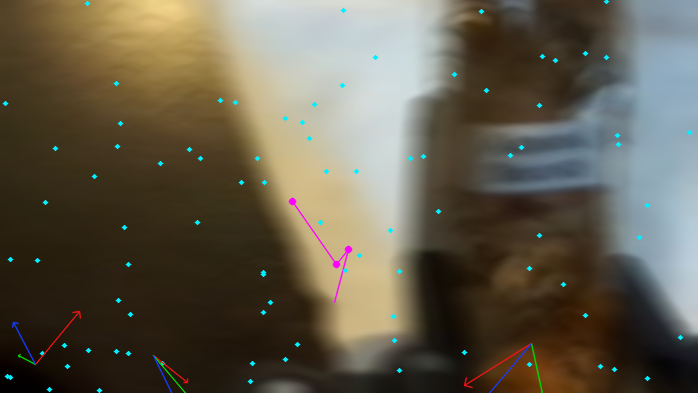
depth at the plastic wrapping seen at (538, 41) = 14.4 cm
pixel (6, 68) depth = 24.7 cm
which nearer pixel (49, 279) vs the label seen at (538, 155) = the label seen at (538, 155)
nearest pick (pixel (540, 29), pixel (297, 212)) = pixel (540, 29)
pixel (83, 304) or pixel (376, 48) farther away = pixel (83, 304)
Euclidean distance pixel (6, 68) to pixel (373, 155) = 9.8 cm
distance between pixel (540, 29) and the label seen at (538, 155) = 1.9 cm
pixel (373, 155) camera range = 22.0 cm
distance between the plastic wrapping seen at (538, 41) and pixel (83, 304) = 18.2 cm
